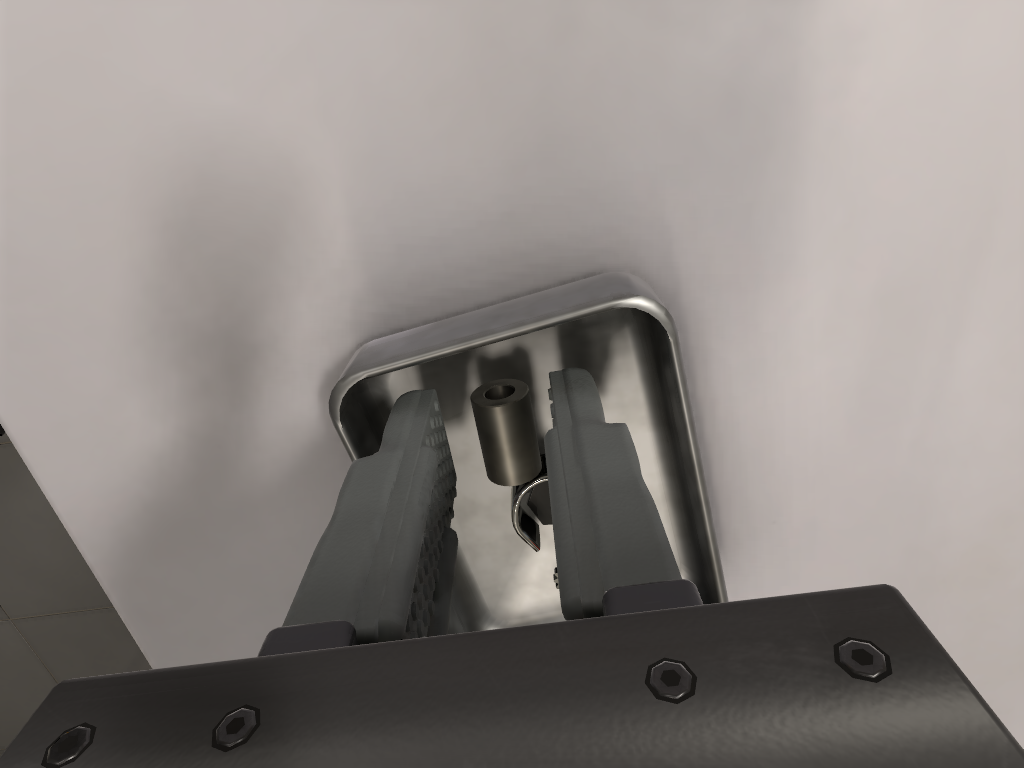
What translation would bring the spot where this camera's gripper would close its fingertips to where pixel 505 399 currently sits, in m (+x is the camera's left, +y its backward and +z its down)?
(-0.001, 0.002, -0.007)

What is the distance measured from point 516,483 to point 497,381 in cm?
2.8

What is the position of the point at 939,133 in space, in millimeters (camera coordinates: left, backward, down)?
(-100, -138, -59)

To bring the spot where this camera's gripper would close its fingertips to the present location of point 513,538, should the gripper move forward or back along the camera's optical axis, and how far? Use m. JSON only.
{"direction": "forward", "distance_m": 0.035}

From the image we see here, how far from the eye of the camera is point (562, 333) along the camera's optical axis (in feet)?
0.515

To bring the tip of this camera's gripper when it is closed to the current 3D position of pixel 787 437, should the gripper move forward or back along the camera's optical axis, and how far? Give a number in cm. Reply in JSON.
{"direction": "forward", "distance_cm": 2.2}

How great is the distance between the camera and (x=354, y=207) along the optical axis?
0.145 metres

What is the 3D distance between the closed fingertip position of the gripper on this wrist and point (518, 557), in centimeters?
5.9

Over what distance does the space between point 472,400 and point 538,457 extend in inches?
0.98

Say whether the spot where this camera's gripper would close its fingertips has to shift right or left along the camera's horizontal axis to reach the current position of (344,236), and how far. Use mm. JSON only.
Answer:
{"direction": "left", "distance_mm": 39}

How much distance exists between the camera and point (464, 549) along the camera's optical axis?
190mm

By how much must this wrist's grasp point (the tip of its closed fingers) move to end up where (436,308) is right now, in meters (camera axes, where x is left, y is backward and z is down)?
(0.017, -0.004, -0.031)

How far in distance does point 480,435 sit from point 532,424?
0.014 m

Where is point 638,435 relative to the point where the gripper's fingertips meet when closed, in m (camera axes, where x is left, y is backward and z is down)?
(-0.040, -0.018, 0.004)

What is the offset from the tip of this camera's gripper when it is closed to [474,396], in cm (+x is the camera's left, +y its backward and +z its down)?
(0.7, -0.2, -0.8)

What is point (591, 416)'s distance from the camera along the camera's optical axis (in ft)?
0.403

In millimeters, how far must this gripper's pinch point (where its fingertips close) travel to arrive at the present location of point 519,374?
17

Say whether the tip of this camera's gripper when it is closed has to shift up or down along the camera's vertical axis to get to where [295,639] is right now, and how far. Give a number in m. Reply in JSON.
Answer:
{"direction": "down", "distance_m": 0.023}

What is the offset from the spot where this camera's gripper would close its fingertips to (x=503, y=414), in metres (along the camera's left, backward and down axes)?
(-0.001, 0.003, -0.003)

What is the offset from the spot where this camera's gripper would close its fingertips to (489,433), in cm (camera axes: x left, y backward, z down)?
(0.3, 0.0, 0.2)
